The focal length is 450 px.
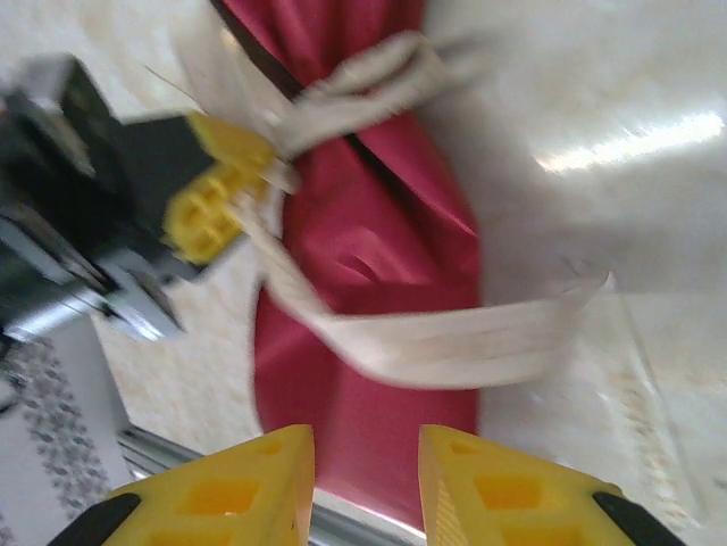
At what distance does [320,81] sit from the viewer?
18.6cm

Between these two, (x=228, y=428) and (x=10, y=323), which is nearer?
(x=10, y=323)

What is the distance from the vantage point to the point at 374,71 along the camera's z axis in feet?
0.585

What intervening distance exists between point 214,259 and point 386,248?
84 millimetres

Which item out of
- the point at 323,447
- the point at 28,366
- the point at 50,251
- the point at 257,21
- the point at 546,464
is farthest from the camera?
the point at 28,366

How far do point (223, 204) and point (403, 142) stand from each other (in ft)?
0.262

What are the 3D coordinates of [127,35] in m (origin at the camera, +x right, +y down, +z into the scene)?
(-0.195, -0.200, 0.366)

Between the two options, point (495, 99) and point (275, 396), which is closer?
point (495, 99)

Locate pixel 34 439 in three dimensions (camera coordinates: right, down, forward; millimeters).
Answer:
(-500, 245, 671)

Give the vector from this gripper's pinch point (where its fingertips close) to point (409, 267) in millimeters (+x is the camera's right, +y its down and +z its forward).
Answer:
(16, -39, 74)

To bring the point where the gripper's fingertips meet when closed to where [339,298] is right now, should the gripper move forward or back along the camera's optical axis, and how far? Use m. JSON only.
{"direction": "forward", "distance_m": 0.092}

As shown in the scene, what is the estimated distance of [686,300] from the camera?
0.180 m

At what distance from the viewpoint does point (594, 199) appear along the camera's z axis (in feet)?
0.622

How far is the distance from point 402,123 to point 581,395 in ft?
0.515

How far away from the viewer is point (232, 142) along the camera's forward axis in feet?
0.614

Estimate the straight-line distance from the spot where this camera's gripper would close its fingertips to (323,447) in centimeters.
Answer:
12.9

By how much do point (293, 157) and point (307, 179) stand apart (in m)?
0.017

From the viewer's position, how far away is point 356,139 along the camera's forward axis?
18.6 cm

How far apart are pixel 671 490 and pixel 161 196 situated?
25.9 centimetres

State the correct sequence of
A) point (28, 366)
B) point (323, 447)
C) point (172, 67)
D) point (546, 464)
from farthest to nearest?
point (28, 366)
point (172, 67)
point (323, 447)
point (546, 464)

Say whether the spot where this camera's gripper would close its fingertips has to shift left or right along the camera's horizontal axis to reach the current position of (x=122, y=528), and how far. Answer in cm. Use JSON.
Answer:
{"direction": "left", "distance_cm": 3.1}

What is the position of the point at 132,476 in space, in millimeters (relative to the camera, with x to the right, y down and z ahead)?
(-404, 345, 772)

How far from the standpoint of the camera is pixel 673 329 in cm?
18.6

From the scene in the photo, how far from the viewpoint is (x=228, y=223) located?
19.9 centimetres

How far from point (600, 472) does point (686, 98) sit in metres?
0.178

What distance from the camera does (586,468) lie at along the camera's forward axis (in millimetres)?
231
